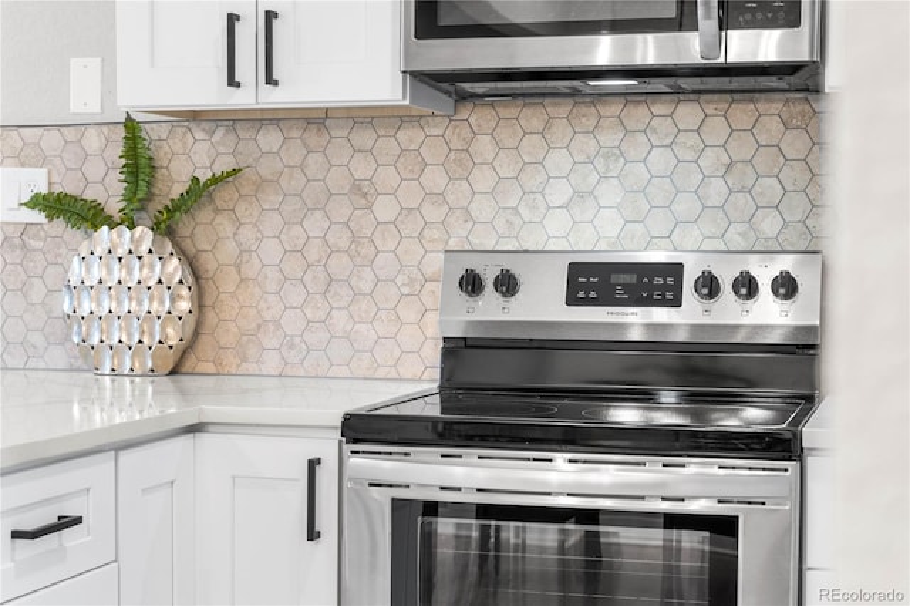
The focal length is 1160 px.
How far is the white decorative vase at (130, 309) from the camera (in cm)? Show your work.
Edges: (135, 226), (134, 375)
Actual size ≈ 31.9 cm
Size in the image = √((135 - 134)² + (375 - 226)²) = 149 px
Depth = focal length · actual size / size in the image = 1160 · 31.9 / 149 = 248.3 cm
